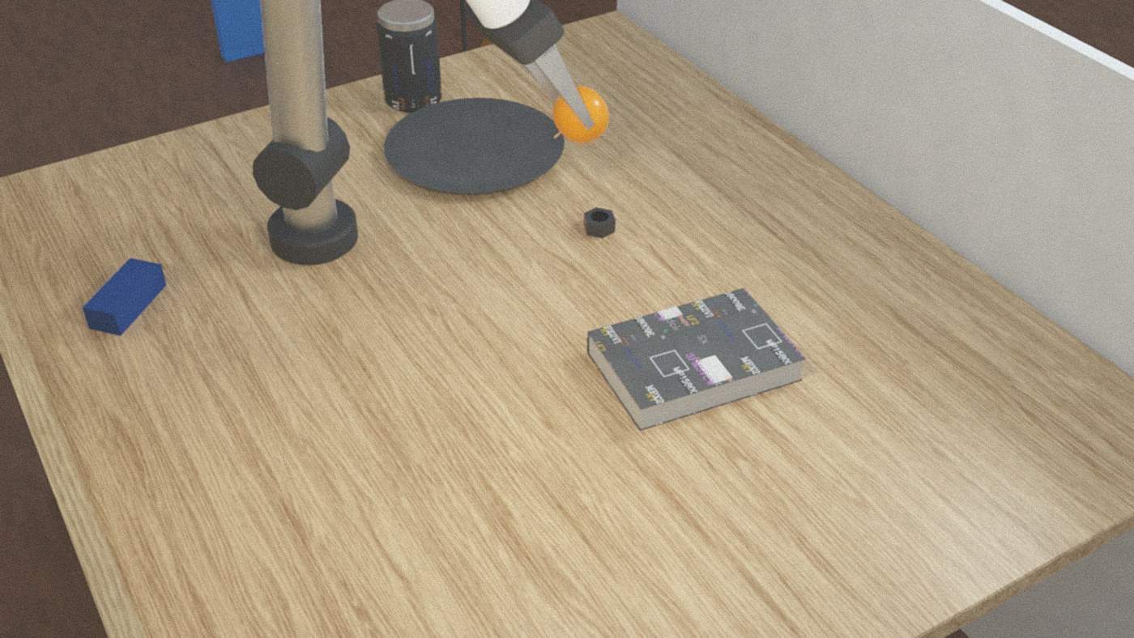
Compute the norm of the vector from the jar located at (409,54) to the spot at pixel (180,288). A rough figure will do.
The jar located at (409,54) and the spot at pixel (180,288) are 0.5m apart.

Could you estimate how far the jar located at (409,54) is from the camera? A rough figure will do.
The depth of the jar located at (409,54) is 1.8m.

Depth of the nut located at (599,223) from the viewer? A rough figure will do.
The camera sees the nut located at (599,223) at a depth of 1.6m.

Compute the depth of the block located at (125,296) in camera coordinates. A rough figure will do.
The block located at (125,296) lies at roughly 1.5m from the camera.

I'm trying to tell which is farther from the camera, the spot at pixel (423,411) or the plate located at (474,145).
Checking the spot at pixel (423,411) against the plate located at (474,145), the farther from the camera turns out to be the plate located at (474,145).

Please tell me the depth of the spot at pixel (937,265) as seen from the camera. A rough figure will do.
The range from the camera to the spot at pixel (937,265) is 1.6m.

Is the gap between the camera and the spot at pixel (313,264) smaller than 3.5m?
Yes.

